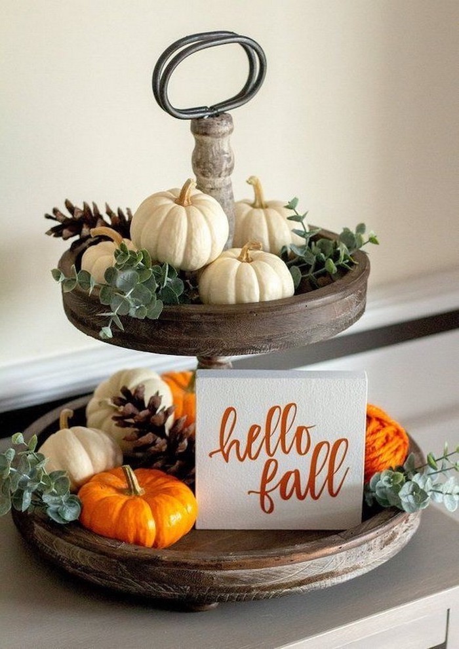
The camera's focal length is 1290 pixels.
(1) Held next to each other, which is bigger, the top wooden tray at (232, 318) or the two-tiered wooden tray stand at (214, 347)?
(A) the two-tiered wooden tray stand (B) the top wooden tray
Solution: A
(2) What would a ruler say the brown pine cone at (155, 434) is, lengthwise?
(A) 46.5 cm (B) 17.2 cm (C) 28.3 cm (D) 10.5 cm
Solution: D
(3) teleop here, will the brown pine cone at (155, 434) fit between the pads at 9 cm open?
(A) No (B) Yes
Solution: B
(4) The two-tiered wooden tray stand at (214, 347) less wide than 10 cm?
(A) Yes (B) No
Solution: B
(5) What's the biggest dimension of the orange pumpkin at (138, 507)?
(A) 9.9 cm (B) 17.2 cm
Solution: A
